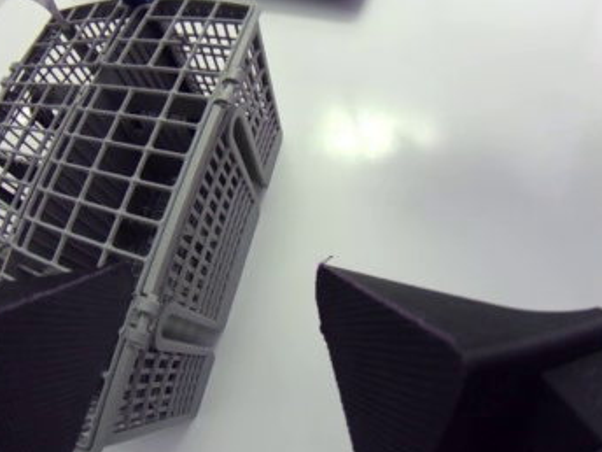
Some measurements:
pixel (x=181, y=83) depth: 6.6 inches
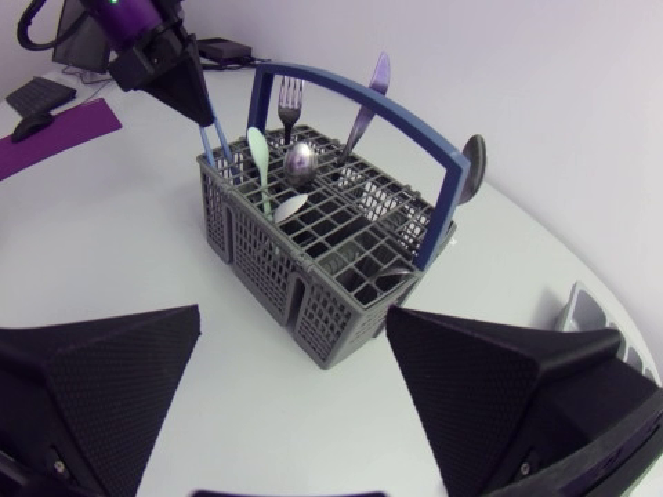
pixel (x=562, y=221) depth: 21.3 inches
